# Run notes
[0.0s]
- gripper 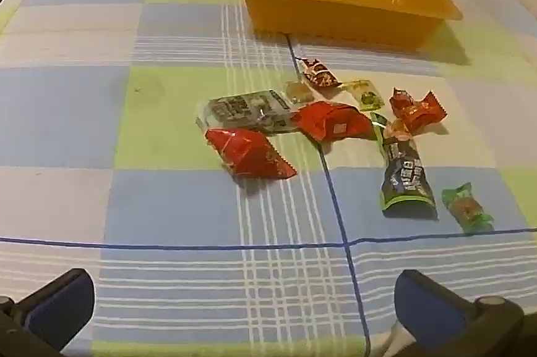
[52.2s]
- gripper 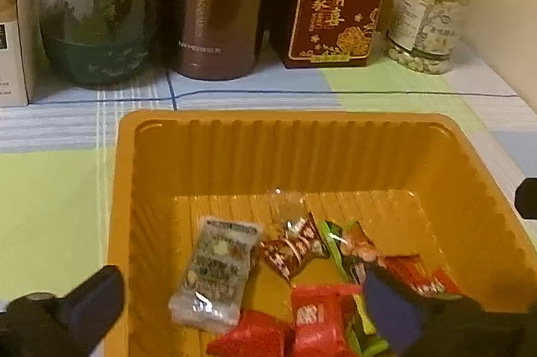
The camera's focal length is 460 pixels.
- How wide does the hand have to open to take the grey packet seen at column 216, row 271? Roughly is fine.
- 38 millimetres
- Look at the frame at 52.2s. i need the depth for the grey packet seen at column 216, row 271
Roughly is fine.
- 282 millimetres
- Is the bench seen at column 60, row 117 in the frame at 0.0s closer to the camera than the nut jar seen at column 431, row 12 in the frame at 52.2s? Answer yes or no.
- Yes
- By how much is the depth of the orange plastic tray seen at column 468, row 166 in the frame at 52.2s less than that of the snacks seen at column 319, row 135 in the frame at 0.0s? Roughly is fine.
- 56 millimetres
